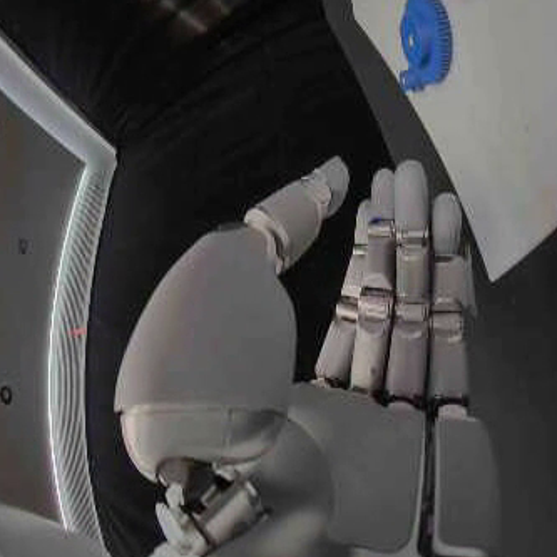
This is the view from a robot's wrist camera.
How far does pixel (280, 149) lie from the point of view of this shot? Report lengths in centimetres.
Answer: 89.3 centimetres
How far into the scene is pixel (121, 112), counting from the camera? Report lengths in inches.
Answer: 48.9 inches
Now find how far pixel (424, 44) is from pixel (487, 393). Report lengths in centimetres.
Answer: 28.2 centimetres
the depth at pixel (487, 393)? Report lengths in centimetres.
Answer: 17.5 centimetres
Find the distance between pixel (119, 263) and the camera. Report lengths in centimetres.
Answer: 113.9 centimetres
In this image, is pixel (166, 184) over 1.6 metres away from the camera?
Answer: No
